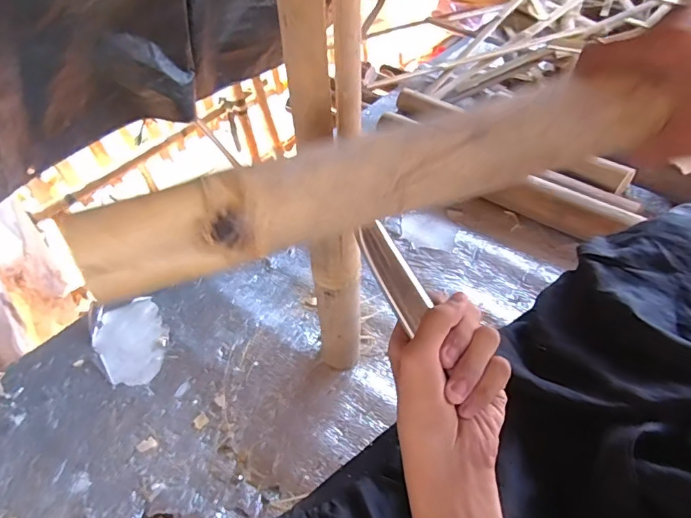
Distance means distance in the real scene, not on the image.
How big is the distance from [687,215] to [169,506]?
27.89 inches

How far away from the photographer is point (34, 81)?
999 mm

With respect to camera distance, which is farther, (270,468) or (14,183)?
(14,183)

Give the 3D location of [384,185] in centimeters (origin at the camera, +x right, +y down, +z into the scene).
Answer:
(2.3, -4.3, 28.1)

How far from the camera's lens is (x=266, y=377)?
0.684 metres

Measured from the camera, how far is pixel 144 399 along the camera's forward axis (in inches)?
26.18

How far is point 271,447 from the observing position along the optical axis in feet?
2.019

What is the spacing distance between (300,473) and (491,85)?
3.147ft

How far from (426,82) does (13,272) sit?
1109 millimetres

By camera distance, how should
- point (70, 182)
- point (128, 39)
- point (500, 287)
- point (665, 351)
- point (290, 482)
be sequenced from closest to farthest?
1. point (665, 351)
2. point (290, 482)
3. point (500, 287)
4. point (128, 39)
5. point (70, 182)

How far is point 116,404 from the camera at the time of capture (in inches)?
26.08

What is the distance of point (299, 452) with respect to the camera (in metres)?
0.608

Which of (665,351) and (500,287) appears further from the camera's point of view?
(500,287)

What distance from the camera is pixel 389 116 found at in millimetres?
1018

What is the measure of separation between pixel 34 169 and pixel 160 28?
0.425 m

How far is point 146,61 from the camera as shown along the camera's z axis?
3.651 feet

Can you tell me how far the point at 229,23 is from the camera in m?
1.250

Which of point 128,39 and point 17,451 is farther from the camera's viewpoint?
point 128,39

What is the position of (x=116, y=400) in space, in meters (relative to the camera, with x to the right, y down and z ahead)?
(-0.317, 0.196, 0.666)

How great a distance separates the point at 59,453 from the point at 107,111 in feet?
2.683

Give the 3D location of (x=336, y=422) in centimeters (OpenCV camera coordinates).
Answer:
(-1.2, 21.4, 62.9)

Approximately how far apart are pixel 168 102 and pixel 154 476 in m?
0.909

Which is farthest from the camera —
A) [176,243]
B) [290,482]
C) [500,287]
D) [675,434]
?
[500,287]
